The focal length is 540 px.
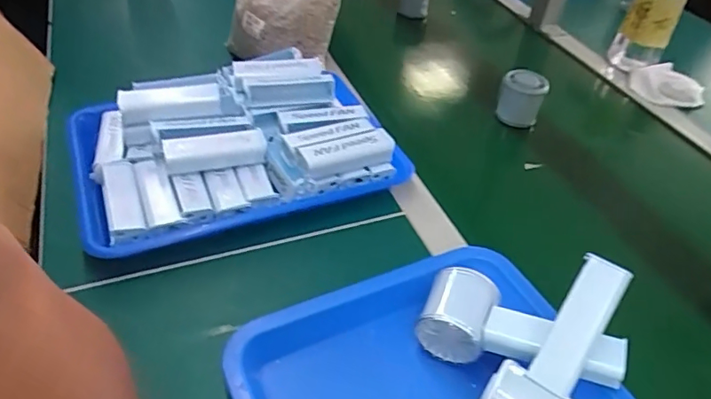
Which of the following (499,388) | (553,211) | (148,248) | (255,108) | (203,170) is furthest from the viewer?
(553,211)

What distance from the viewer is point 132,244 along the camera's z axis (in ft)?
1.635

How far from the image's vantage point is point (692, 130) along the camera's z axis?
0.771 meters

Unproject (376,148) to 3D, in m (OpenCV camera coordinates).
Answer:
(0.023, -0.055, 0.580)

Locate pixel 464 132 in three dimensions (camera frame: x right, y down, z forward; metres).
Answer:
(0.161, -0.099, 0.796)

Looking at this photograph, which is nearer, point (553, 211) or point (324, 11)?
point (324, 11)

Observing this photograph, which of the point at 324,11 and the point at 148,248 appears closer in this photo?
the point at 148,248

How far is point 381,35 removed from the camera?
115.7cm

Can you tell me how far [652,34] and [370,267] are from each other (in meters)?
0.636

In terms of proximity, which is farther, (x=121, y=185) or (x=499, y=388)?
(x=121, y=185)

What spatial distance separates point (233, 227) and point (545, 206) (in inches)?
20.49

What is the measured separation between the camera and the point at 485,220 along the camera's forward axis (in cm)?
90.8

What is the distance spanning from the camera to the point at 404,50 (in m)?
1.139

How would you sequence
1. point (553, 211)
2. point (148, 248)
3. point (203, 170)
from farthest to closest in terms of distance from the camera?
point (553, 211), point (203, 170), point (148, 248)

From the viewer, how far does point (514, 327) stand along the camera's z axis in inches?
16.46

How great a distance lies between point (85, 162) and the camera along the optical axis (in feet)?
1.865

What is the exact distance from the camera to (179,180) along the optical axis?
544 mm

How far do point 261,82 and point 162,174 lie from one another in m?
0.158

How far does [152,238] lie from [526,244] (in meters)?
0.620

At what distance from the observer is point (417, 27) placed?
101.8 cm

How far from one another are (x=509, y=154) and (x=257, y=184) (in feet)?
1.343

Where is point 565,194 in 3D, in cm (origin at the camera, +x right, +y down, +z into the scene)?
(31.8, -0.7, 81.5)

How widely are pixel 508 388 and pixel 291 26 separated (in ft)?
1.733
